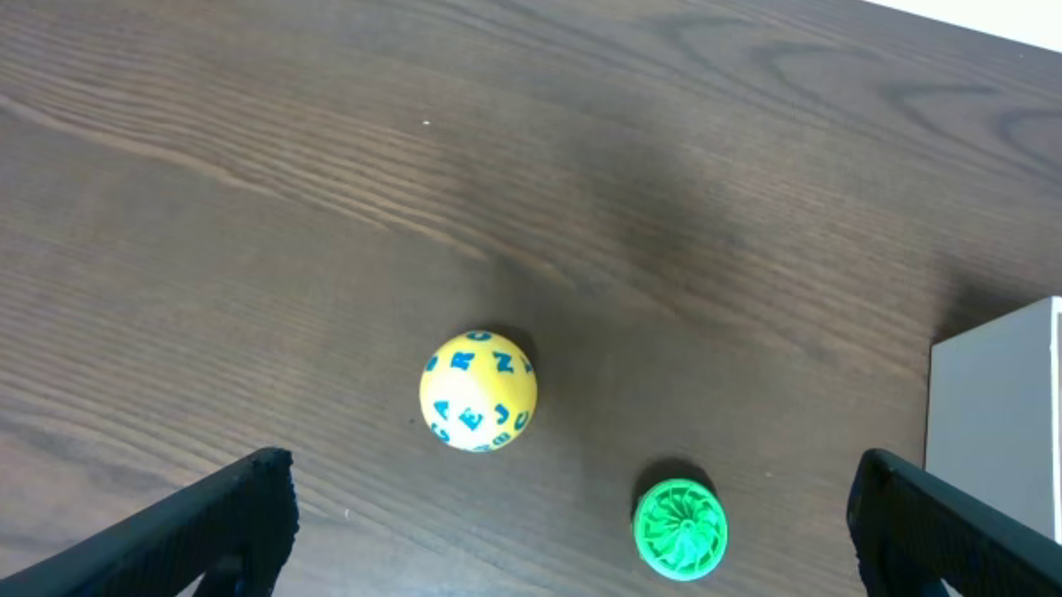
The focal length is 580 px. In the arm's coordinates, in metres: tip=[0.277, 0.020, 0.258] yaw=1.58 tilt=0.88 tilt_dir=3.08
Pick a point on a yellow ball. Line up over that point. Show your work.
Yellow ball: pixel (479, 380)
Going straight down, the gripper lands at: (524, 518)
Error right in the picture: about -0.027 m
Error up in the picture: about 0.066 m
Picture right, in the arm's axes = (cos(yaw), sin(yaw)) = (cos(1.58), sin(1.58)) = (-0.009, 1.000)
Picture up, in the arm's axes = (-sin(yaw), cos(yaw)) = (-1.000, -0.009)
Move = error right * picture right + error up * picture up = -0.027 * (-0.009, 1.000) + 0.066 * (-1.000, -0.009) = (-0.066, -0.028) m
Goal = tip + move = (0.277, 0.020) + (-0.066, -0.028) = (0.211, -0.008) m
Length of the move = sqrt((-0.066)^2 + (-0.028)^2) = 0.072 m
Lined up before the move (within 0.02 m)? 0.072 >= 0.02, so no
